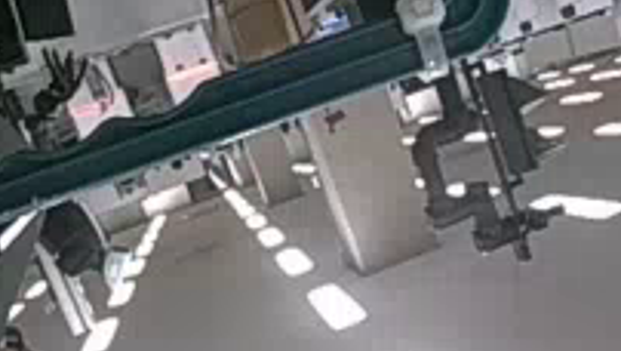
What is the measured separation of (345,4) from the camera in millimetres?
1806

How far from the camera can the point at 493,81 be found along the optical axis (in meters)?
4.319

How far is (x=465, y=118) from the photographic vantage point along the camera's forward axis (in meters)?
1.821

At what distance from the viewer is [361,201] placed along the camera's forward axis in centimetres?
566.9

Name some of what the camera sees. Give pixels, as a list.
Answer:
- teal handle bar (284, 96)

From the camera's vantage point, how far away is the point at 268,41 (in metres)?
3.202

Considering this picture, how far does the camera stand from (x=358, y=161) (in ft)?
18.429
